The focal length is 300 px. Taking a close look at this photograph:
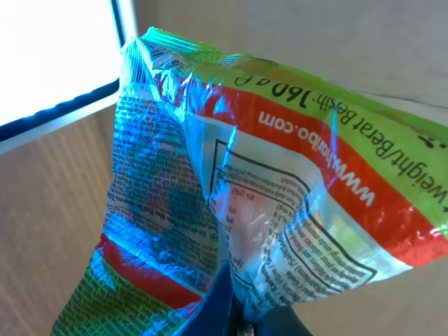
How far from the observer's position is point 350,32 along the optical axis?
183 mm

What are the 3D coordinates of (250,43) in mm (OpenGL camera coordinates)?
(19, 87, -209)

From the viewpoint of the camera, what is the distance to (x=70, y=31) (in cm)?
13.9

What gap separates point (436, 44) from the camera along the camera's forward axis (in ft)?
0.555

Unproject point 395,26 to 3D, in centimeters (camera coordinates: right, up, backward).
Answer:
(10.2, 8.5, -17.2)

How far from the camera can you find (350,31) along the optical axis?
0.182 meters

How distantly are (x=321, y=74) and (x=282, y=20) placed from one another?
44 mm

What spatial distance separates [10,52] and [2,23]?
0.011m

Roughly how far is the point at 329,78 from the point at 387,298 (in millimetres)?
247

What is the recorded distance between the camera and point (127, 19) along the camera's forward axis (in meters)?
0.156

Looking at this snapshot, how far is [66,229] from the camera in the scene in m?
0.278

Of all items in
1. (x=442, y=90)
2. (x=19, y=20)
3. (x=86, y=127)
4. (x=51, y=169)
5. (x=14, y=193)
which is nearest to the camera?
(x=19, y=20)

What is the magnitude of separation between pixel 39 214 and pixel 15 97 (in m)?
0.144

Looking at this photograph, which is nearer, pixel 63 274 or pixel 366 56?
pixel 366 56

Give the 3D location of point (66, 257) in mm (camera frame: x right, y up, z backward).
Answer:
(-143, -81, -286)

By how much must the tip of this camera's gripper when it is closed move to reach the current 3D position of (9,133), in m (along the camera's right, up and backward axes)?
(-0.099, 0.050, -0.043)

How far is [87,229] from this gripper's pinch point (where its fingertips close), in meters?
0.253

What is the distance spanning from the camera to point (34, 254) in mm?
252

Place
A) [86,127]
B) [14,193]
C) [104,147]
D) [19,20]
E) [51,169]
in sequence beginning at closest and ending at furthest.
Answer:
[19,20]
[14,193]
[51,169]
[86,127]
[104,147]

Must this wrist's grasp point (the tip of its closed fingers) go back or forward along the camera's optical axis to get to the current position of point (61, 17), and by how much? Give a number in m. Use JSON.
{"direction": "forward", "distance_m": 0.040}

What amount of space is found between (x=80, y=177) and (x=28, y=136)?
144 mm

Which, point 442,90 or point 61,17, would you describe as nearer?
point 61,17

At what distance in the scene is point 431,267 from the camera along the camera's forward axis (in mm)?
265

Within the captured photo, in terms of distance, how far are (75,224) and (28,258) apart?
0.048 meters

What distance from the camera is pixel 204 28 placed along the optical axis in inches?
8.47

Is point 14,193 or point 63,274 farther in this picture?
point 63,274

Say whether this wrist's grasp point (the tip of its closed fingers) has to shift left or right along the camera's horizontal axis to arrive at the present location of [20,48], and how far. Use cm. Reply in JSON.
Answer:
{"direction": "left", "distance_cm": 8.9}
